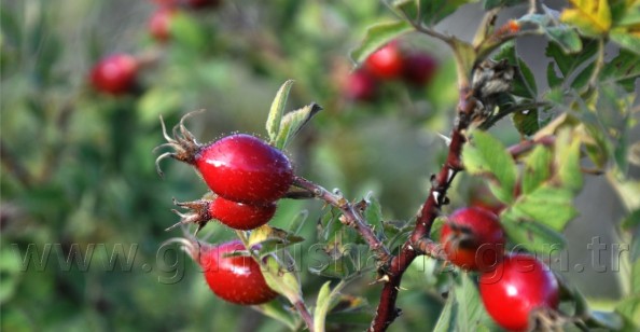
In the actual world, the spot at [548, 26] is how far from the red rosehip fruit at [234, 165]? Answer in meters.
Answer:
0.069 m.
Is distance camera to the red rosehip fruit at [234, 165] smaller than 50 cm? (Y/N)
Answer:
Y.
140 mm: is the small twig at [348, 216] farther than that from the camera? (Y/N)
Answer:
Y.
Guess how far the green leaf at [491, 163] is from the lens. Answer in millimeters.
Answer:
246 mm.
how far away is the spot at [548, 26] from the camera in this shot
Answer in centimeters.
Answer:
26.1 cm.
